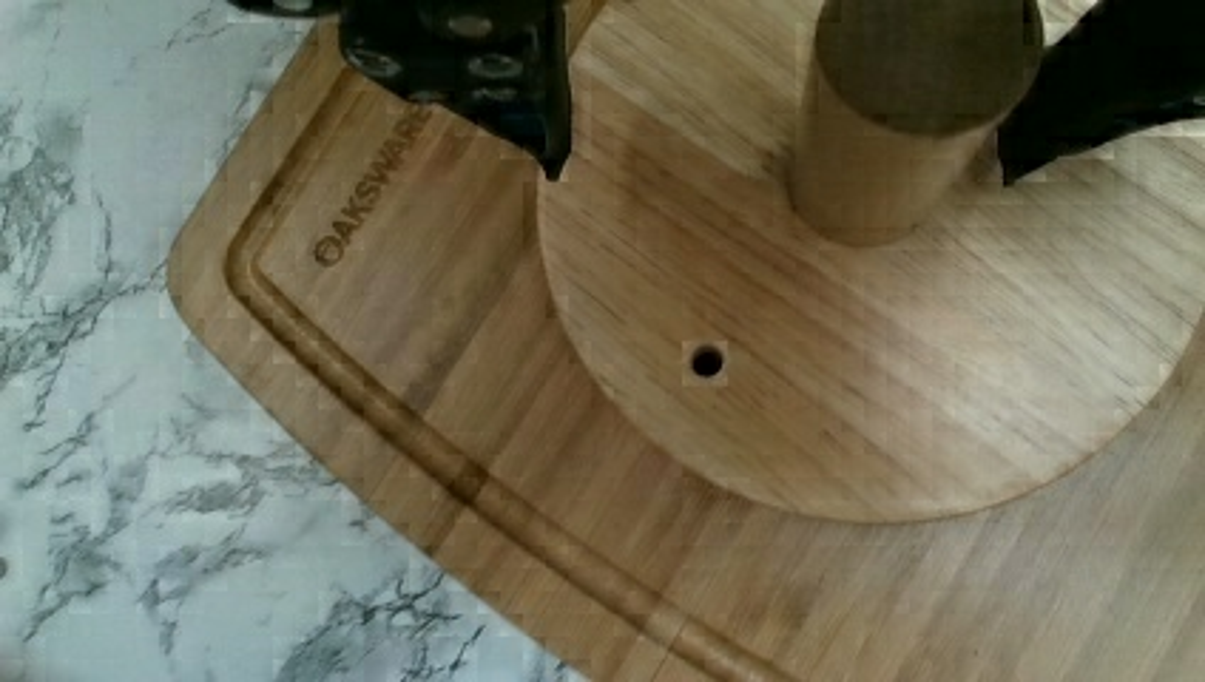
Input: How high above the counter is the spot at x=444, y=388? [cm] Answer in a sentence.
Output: Its height is 1.8 centimeters.
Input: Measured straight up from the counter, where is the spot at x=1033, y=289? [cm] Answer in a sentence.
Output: Its height is 3.8 centimeters.
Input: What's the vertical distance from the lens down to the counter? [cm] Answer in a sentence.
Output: It's 22.6 centimeters up.
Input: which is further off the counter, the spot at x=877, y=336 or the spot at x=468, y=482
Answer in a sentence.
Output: It's the spot at x=877, y=336.
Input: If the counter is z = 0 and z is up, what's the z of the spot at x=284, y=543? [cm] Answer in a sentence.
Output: It's 0.0 centimeters up.
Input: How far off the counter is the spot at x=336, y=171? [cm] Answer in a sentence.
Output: It's 1.9 centimeters up.
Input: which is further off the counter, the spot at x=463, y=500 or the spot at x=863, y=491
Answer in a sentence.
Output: It's the spot at x=863, y=491.
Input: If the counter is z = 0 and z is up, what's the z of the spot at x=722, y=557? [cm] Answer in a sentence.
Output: Its height is 1.6 centimeters.
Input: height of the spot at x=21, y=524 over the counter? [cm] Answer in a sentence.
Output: It's 0.0 centimeters up.
